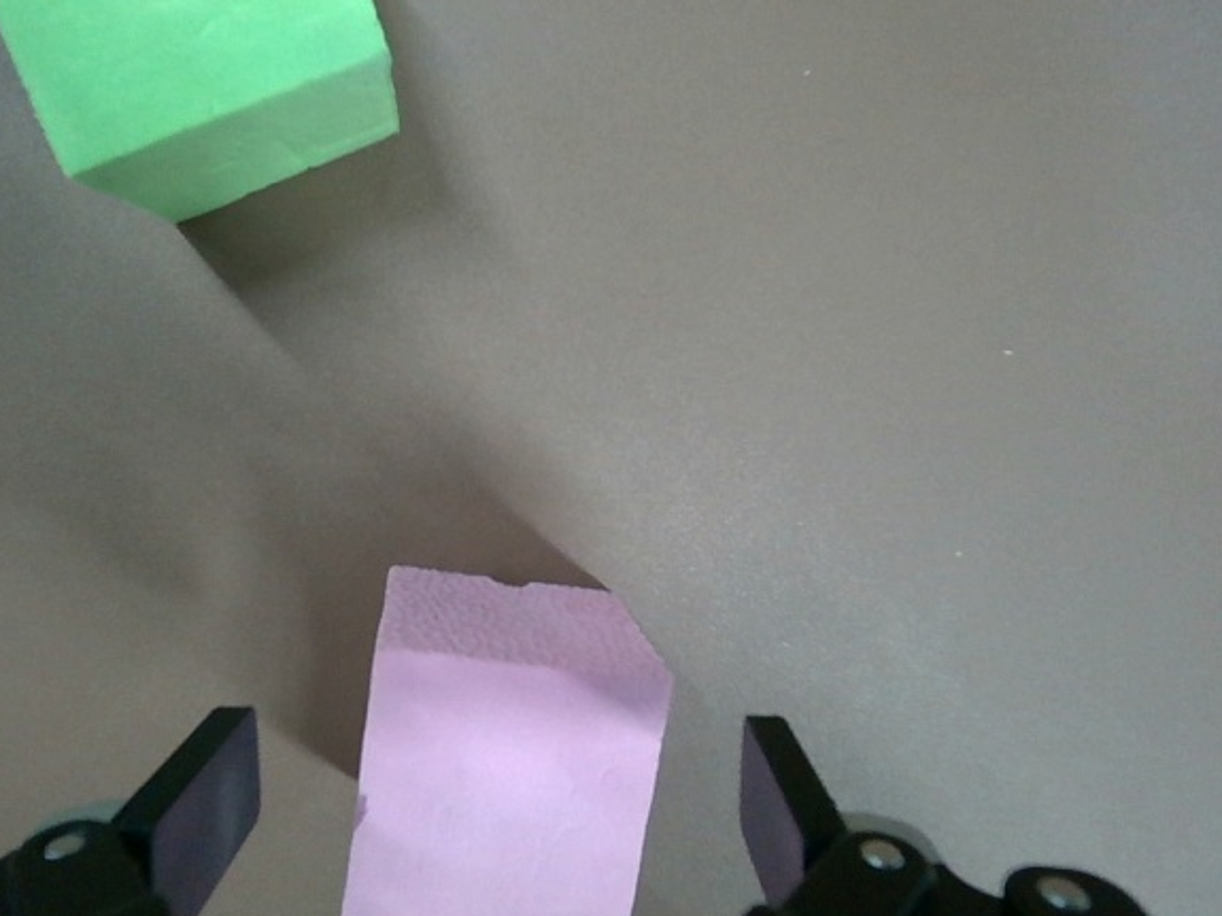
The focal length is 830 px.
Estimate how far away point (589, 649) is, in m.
0.174
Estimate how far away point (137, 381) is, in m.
0.200
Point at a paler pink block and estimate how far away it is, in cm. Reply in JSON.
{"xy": [519, 698], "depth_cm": 15.9}
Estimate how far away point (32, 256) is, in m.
0.193
